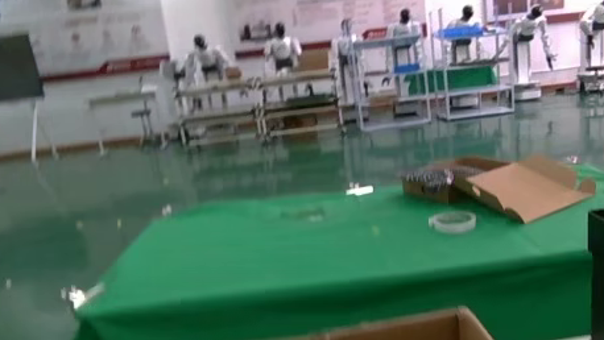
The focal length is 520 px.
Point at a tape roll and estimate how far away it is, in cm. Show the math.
Position in the image: (450, 222)
Edge pixels: (429, 223), (475, 223)
Size in the image = 475 - 429 = 46 px
Physical size ≈ 9.4 cm
Depth = focal length * physical size / size in the image = 520 * 9.4 / 46 = 106.3 cm
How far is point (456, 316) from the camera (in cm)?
38.3
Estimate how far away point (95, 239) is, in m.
3.520
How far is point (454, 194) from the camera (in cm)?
121.0
